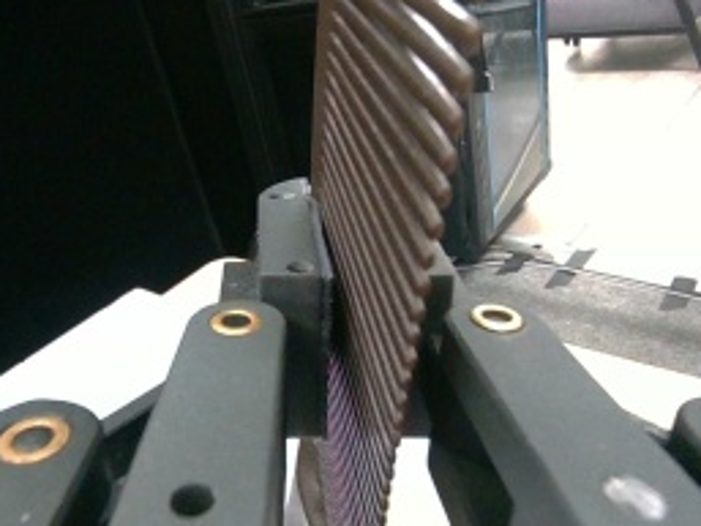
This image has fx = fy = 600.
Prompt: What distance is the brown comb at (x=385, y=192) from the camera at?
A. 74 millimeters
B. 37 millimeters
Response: A.

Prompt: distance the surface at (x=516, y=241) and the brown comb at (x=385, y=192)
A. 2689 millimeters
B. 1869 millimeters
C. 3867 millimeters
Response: B.

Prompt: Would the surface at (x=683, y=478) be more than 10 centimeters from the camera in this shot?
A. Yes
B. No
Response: B.

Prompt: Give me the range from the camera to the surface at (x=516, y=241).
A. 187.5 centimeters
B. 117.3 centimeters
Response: A.

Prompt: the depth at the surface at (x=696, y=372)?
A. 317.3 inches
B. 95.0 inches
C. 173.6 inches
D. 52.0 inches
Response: D.

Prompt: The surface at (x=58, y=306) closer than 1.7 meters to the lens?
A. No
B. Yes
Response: B.

